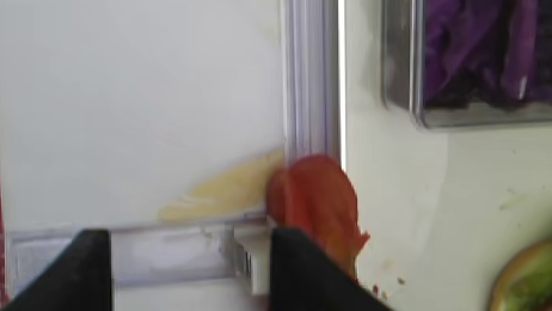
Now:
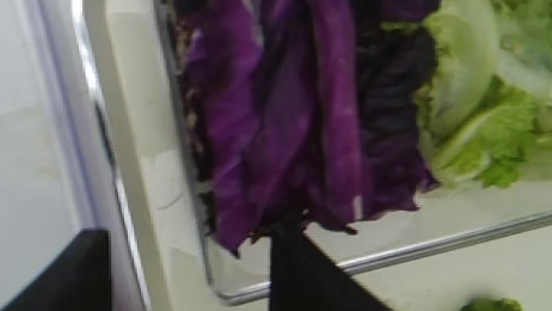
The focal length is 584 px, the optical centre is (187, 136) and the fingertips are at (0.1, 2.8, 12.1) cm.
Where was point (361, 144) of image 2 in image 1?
[535, 34]
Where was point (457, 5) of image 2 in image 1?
out of view
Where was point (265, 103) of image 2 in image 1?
out of view
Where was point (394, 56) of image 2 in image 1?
out of view
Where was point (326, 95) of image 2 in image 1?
out of view
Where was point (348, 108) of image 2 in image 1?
[532, 3]
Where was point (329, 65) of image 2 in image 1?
out of view
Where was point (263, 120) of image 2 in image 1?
[464, 3]
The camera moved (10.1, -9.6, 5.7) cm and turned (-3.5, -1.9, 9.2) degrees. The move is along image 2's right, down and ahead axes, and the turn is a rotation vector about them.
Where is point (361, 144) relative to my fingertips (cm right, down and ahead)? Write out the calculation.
In image 1: (535, 34)
Lens distortion: small
With the camera's turn undone = (535, 34) rotated by (3.5, 1.9, -9.2) degrees = (543, -64)
Disparity in y = -64 - 144 = -208 px
Pixels from centre = -64 - 136 = -200 px
Depth = (focal length * move down - pixels from centre * move ahead) / disparity = (584 * (-9.6) - (-200) * 5.7) / (-208) = (-5606.4 - (-1140)) / (-208) = -4466.4 / (-208) = 21.5 cm
Right of the camera = (x - centre x) * depth / focal length = (361 - 187) * 21.5 / 584 = 6.4 cm
Down from the camera = (y - centre y) * depth / focal length = (144 - 136) * 21.5 / 584 = 0.3 cm
Offset = (right, down, depth) - fingertips = (6.4, 0.3, 21.5) - (0.1, 2.8, 12.1) = (6.3, -2.5, 9.4) cm
If I closed now, would that point be between the fingertips? no
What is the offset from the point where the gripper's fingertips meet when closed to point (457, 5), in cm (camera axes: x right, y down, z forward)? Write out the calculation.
In image 1: out of view, so can't triangulate
Estimated depth ≈ 22.0 cm
Right of the camera = (x - centre x) * depth / focal length = (457 - 187) * 22.0 / 584 = 10.2 cm
Down from the camera = (y - centre y) * depth / focal length = (5 - 136) * 22.0 / 584 = -4.9 cm
Offset = (right, down, depth) - fingertips = (10.2, -4.9, 22.0) - (0.1, 2.8, 12.1) = (10.1, -7.7, 9.9) cm
If I closed now, would that point be between the fingertips? no
